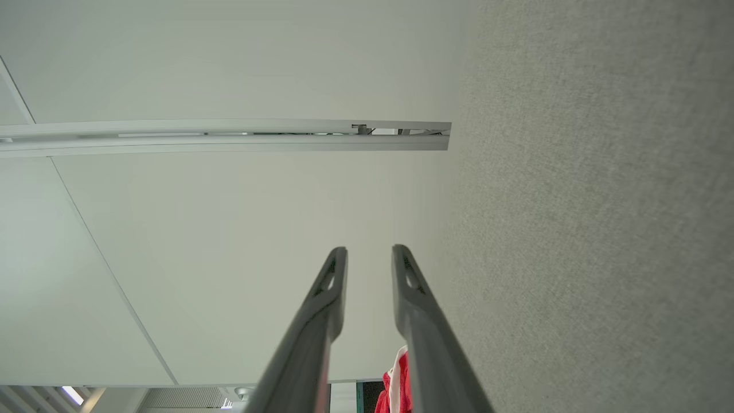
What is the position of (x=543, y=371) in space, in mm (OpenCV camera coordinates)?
(108, 102, 168)

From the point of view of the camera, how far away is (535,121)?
185 mm

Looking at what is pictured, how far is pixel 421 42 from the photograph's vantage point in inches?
21.07

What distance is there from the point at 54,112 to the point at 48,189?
0.637 feet

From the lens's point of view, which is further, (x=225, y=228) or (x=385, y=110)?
(x=225, y=228)

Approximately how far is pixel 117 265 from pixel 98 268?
0.182 ft

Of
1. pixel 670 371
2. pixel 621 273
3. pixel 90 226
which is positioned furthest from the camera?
pixel 90 226

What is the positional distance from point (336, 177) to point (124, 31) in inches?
17.95

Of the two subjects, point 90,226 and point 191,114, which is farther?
point 90,226

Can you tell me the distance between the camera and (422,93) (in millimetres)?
582

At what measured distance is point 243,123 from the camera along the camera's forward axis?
56.6cm

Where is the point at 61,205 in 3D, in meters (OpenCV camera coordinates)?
(-0.696, 0.003, 0.619)

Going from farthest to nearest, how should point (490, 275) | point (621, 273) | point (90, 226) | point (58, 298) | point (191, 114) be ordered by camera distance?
point (58, 298) → point (90, 226) → point (191, 114) → point (490, 275) → point (621, 273)

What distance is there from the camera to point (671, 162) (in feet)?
0.323

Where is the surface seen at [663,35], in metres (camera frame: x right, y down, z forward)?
(0.113, -0.064, 0.101)

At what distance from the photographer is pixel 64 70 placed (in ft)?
1.588

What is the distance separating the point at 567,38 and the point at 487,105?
10.7cm

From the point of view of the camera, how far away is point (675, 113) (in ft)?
0.320

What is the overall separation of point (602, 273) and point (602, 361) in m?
0.041

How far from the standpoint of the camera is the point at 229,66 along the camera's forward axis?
518 millimetres

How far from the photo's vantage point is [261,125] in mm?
571

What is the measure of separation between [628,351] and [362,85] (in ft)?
1.786

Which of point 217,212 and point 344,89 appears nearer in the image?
point 344,89
